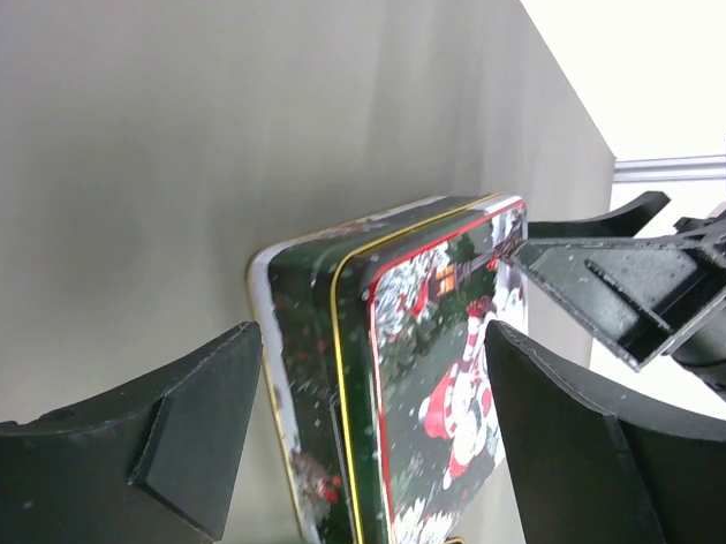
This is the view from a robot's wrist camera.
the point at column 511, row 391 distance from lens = 0.120m
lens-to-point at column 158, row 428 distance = 0.081m
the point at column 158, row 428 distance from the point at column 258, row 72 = 0.170m
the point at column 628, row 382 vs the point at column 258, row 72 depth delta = 0.483m
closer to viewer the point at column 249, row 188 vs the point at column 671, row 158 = the point at column 249, row 188
